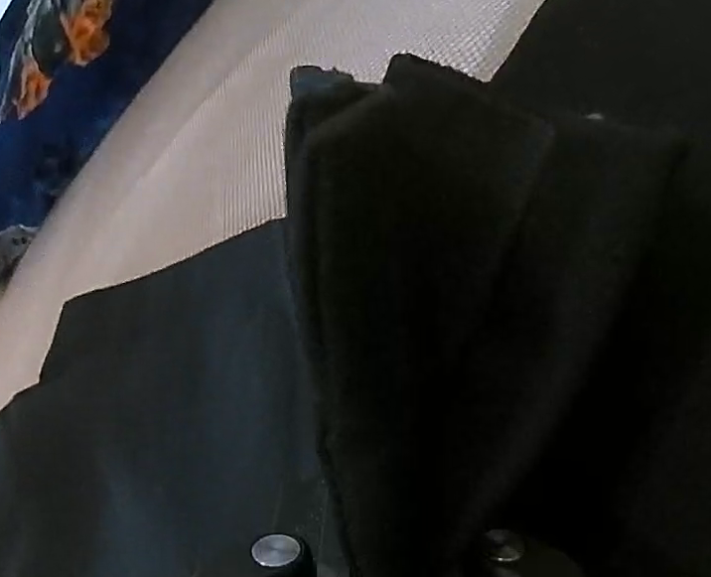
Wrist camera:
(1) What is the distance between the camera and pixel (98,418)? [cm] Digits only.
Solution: 27
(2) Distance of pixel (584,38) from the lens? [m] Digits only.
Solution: 0.14
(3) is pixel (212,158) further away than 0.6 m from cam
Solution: Nope.
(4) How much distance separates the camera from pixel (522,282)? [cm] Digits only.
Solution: 8
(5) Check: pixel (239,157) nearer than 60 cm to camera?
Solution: Yep.
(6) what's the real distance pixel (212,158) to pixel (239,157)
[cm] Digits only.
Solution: 4
